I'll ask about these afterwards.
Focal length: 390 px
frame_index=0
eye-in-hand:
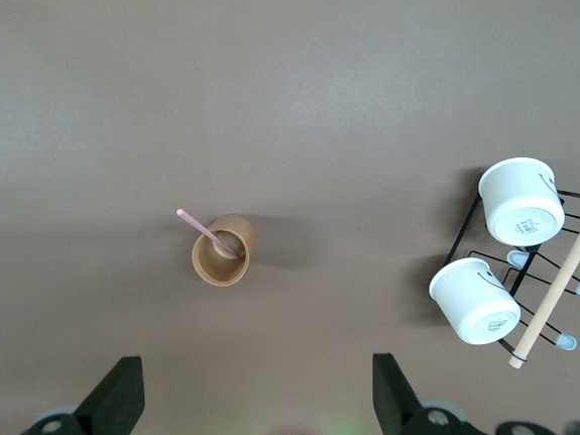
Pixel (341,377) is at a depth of 0.703 metres.
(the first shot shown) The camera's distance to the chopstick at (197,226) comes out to 0.485 metres.
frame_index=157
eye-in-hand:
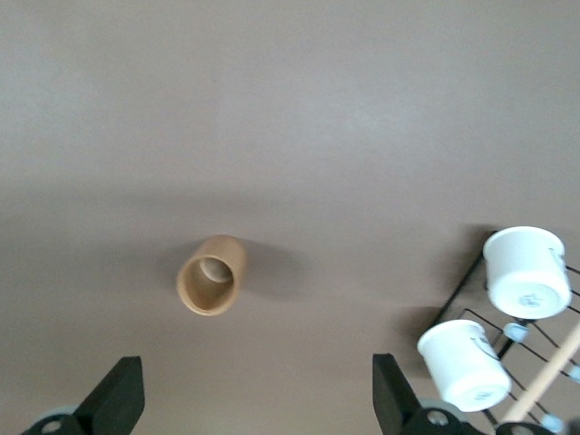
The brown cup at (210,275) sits 0.594 metres from the camera.
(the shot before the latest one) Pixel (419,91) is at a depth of 0.605 metres.
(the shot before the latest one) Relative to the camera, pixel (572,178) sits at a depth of 0.628 metres.
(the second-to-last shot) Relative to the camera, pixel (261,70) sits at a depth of 0.600 metres.
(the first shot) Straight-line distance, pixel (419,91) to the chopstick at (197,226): 0.396 metres.
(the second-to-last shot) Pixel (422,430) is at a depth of 0.099 metres.
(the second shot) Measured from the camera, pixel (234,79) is 0.571 metres away.
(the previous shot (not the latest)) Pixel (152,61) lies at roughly 0.597 metres from the camera.
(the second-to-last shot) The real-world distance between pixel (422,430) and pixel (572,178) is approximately 0.686 metres.
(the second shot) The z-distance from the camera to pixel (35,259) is 0.627 metres.
